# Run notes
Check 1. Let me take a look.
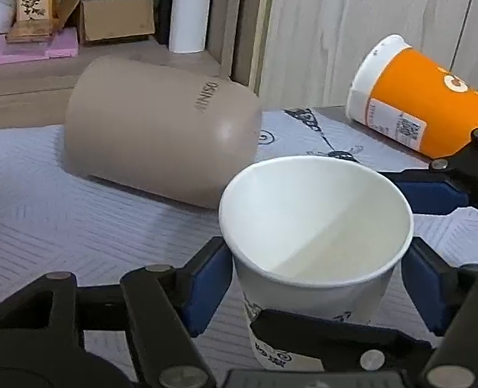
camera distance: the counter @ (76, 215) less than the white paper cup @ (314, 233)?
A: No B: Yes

A

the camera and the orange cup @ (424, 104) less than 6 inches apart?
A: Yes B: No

B

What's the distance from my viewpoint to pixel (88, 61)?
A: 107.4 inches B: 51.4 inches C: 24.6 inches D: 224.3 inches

C

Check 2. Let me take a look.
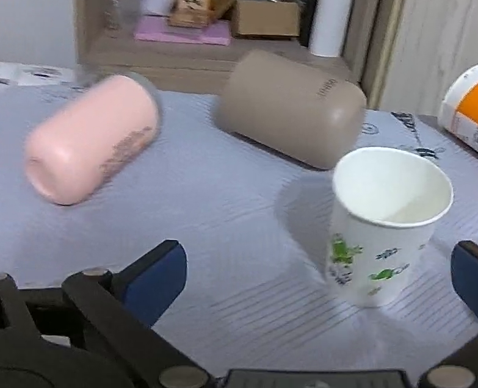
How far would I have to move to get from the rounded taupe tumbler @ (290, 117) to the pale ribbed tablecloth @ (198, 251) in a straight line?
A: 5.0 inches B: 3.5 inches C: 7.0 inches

A

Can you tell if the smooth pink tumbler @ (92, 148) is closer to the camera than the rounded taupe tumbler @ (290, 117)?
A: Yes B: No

A

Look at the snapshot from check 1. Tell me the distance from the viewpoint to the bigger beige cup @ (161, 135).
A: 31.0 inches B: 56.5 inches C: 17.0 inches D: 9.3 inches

D

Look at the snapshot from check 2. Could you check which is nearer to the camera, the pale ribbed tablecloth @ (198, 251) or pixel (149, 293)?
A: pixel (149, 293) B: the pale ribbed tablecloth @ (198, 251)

A

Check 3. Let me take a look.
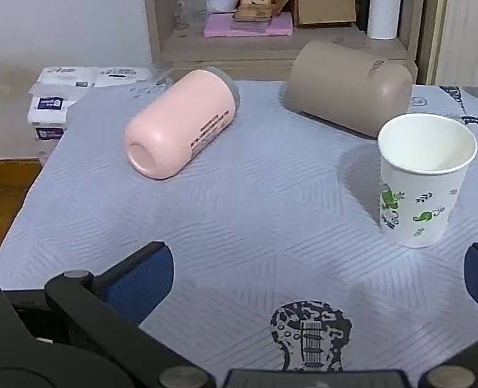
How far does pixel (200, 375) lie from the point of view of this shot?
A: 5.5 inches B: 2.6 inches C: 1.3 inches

B

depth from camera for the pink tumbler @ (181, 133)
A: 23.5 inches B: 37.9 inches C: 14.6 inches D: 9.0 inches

C

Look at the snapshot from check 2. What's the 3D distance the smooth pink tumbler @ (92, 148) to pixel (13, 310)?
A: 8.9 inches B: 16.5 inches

A

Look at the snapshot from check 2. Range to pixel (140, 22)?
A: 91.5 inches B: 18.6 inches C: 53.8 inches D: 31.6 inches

D

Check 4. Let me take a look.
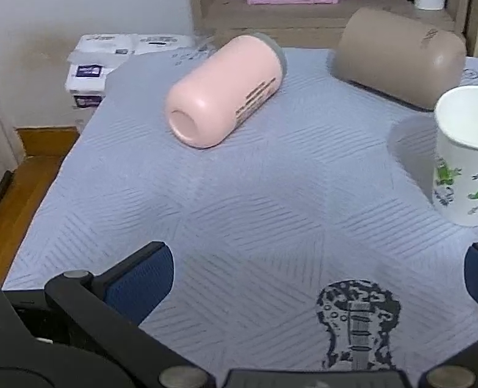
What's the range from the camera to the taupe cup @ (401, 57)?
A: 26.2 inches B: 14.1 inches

B

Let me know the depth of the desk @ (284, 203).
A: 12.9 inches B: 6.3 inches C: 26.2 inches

A

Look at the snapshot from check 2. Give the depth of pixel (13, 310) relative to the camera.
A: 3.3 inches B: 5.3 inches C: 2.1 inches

A

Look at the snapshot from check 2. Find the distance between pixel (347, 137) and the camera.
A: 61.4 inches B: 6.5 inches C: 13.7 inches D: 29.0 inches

C

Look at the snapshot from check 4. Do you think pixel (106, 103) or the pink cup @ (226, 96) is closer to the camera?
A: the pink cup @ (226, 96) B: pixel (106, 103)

A

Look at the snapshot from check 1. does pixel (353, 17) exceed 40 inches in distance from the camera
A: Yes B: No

B

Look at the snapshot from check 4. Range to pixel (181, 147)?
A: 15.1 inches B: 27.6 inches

A

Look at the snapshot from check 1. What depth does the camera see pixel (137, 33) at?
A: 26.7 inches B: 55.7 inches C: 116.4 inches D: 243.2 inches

A

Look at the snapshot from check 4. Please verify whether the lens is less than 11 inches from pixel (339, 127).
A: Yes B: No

B

